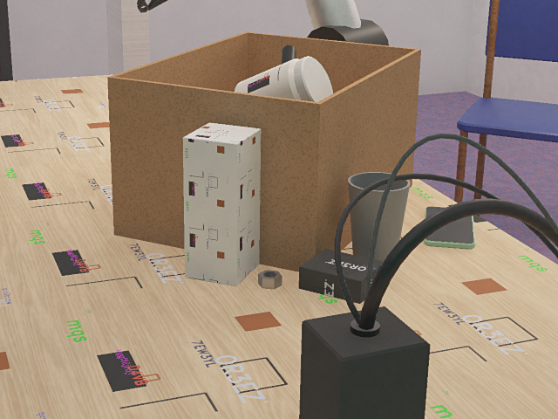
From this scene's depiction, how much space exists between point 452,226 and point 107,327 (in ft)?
1.760

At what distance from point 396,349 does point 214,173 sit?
1.590 ft

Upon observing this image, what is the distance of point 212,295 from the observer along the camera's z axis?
1.181 metres

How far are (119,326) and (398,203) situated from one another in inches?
14.77

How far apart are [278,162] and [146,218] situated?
0.728ft

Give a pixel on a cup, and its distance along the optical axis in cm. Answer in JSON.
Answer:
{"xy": [369, 212], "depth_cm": 123.0}

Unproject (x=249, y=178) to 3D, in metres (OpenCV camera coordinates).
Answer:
(-0.035, -0.037, 1.197)

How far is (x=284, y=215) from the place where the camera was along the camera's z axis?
48.65 inches

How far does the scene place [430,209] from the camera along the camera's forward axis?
1.459 metres

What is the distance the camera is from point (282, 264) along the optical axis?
4.129ft

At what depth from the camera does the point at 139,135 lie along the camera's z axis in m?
1.292

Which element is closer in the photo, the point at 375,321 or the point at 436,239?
the point at 375,321

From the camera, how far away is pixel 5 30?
3.171 m

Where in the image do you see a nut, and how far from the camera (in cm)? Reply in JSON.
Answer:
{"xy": [269, 279], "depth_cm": 119.7}

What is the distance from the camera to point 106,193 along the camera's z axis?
5.002ft

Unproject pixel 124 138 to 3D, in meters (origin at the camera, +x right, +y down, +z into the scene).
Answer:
(-0.204, -0.094, 1.304)

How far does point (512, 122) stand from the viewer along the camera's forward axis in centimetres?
326.8

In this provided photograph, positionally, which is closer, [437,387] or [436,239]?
[437,387]

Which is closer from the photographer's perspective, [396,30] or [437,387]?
[437,387]
